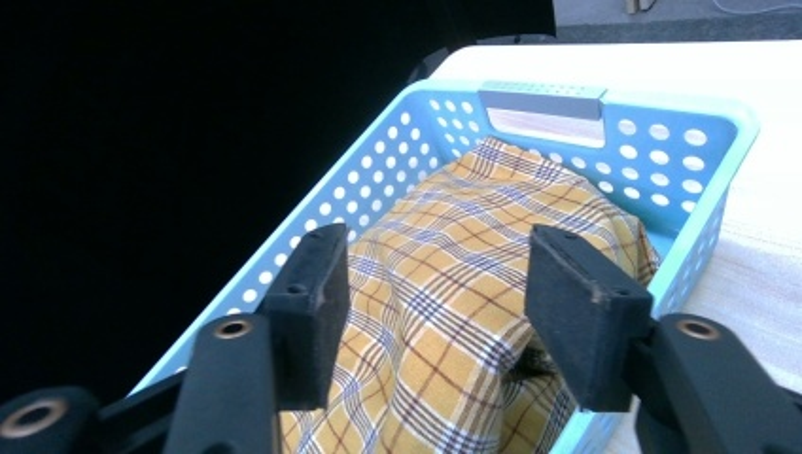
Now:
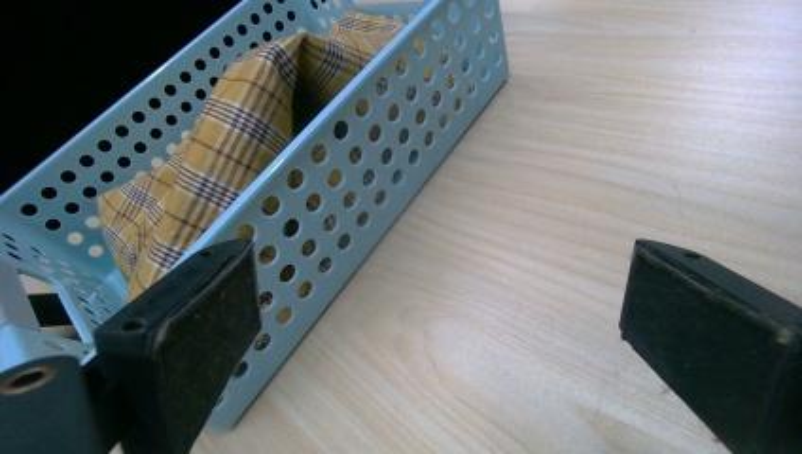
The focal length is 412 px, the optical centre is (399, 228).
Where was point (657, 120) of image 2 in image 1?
out of view
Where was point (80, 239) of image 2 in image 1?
hidden
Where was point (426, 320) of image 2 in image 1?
out of view
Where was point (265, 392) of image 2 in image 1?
out of view
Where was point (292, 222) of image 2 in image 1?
out of view
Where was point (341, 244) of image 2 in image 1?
out of view
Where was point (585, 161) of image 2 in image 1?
out of view
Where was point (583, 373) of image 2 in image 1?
out of view
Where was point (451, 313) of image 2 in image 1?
out of view
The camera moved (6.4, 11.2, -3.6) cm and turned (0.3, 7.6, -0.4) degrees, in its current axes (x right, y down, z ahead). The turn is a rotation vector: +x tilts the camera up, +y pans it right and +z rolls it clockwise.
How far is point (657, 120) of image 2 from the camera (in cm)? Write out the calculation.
Same point in image 1: out of view, so can't triangulate
Estimated depth ≈ 20.8 cm
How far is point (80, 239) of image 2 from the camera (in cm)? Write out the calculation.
Same point in image 1: hidden, so can't triangulate
Estimated depth ≈ 29.1 cm
